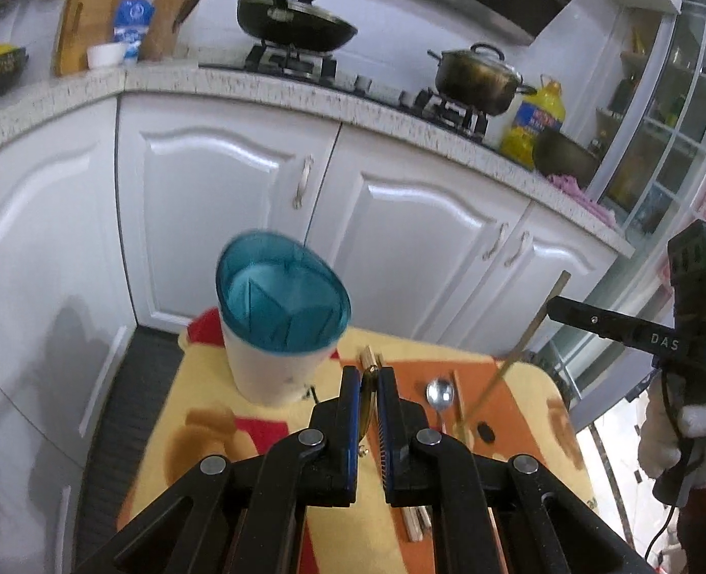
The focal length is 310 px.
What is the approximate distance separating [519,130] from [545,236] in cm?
49.2

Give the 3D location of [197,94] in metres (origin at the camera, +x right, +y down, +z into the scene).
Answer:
(-0.275, -0.341, 0.429)

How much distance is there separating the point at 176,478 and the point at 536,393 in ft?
1.725

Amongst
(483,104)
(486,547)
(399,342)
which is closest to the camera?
(486,547)

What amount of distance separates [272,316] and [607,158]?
4.017ft

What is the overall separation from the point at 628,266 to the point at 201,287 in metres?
1.253

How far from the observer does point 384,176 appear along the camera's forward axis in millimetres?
570

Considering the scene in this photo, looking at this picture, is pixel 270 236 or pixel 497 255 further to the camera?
pixel 497 255

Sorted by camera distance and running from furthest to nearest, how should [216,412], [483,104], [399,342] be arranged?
[483,104] → [399,342] → [216,412]

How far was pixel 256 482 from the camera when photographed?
0.060 m

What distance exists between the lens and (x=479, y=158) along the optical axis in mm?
525

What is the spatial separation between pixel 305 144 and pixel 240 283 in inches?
13.62

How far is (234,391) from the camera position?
1.004ft

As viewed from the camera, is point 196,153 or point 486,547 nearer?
point 486,547

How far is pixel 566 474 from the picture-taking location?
0.323 meters

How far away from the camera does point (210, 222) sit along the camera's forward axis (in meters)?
0.606

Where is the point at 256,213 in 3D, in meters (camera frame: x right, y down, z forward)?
(-0.195, -0.150, 0.602)

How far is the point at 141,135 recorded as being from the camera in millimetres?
459

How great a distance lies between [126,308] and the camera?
0.700 metres

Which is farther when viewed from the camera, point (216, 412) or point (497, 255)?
point (497, 255)

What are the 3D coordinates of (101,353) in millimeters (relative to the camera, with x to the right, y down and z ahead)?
(-614, 151, 569)

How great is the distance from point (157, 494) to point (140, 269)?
0.637 metres

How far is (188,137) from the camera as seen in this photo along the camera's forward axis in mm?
483
